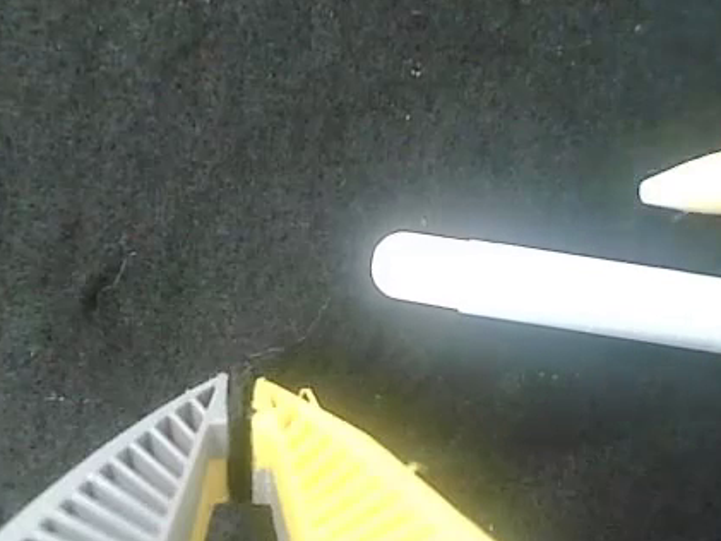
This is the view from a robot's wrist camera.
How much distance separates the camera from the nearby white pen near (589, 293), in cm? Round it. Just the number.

14

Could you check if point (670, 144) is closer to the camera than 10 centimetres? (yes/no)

no

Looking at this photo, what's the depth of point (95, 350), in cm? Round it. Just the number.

15

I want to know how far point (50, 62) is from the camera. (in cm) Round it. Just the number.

15

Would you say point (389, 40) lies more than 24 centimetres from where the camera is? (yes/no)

no

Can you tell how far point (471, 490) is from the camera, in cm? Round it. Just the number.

14

